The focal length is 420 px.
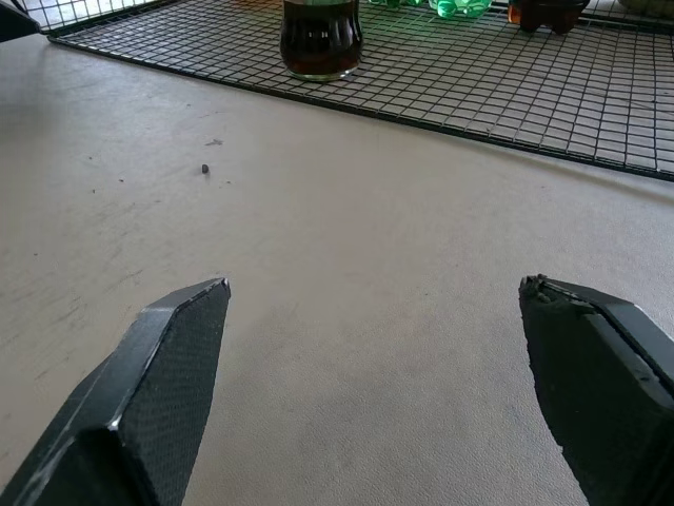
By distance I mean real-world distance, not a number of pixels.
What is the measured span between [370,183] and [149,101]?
173 mm

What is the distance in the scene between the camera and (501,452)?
106 mm

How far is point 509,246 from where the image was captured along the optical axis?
0.166 m

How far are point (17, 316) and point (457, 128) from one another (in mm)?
220

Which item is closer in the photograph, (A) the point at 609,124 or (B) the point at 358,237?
(B) the point at 358,237

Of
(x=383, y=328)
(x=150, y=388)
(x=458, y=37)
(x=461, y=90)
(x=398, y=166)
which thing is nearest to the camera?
(x=150, y=388)

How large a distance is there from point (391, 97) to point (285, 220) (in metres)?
0.139

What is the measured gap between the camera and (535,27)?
1.111 feet

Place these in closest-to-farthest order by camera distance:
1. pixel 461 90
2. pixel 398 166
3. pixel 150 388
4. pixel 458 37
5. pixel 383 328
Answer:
pixel 150 388 < pixel 383 328 < pixel 398 166 < pixel 461 90 < pixel 458 37

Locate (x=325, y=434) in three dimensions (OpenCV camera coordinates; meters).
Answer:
(-0.002, 0.050, 0.111)

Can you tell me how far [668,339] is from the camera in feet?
0.217

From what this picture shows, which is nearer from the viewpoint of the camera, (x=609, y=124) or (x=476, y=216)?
(x=476, y=216)

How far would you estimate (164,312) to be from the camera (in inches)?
2.93

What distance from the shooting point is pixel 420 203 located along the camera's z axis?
18.7 centimetres

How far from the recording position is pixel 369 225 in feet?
0.580

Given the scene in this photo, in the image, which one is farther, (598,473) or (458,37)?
(458,37)

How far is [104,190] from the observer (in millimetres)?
201

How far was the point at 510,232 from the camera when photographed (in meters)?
0.172

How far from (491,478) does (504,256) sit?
0.085 meters

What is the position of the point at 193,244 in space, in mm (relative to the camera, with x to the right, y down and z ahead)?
(-57, -3, 170)

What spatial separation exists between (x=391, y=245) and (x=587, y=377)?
100 millimetres

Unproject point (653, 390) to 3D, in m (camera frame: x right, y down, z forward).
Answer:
(0.047, 0.021, 0.060)
